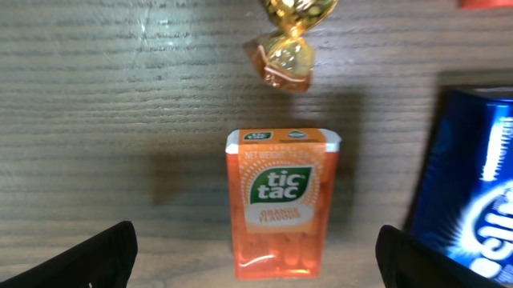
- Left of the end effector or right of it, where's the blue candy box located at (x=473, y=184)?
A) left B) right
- B
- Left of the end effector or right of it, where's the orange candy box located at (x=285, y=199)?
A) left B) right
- B
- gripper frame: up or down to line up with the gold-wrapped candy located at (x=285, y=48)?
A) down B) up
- B
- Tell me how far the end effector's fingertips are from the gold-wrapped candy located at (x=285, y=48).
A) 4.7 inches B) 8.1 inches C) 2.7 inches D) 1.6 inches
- C
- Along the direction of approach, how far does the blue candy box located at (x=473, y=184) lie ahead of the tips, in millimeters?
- 6 millimeters.
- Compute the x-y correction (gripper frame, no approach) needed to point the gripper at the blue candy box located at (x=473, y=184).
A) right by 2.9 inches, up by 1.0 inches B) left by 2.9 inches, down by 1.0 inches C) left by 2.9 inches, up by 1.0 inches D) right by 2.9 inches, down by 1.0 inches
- A
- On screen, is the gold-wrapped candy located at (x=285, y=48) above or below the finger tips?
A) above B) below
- A
